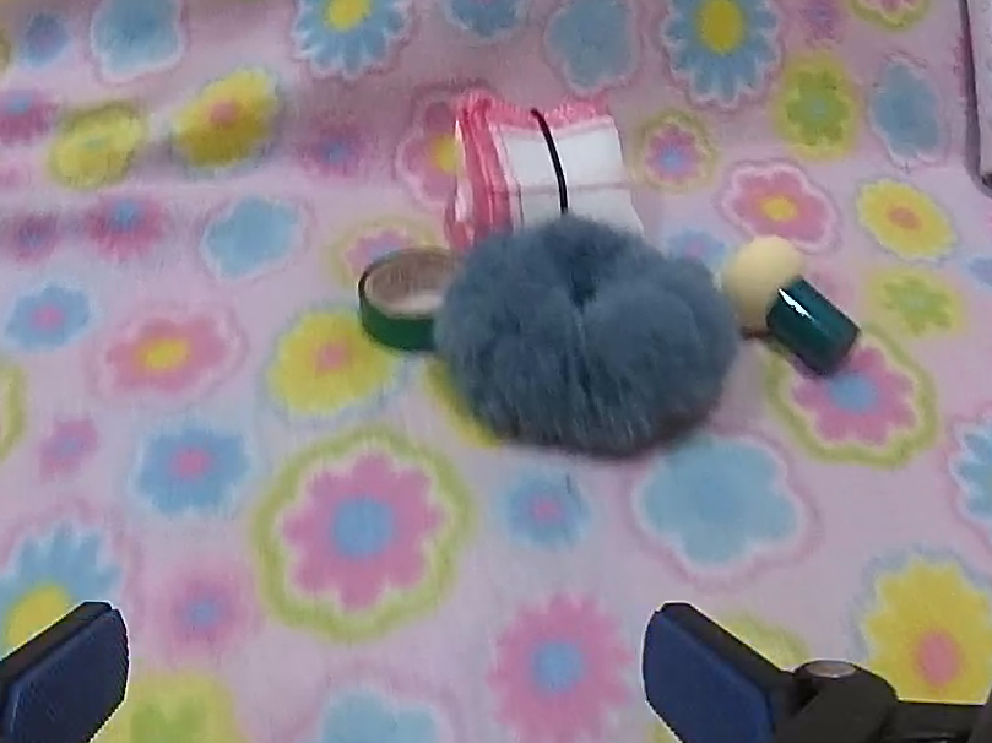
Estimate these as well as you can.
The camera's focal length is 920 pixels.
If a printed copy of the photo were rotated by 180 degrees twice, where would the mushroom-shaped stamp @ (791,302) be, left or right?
Right.
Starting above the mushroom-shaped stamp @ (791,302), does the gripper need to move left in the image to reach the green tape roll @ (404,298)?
Yes.
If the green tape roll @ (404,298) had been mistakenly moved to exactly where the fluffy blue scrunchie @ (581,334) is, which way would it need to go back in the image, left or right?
Left.
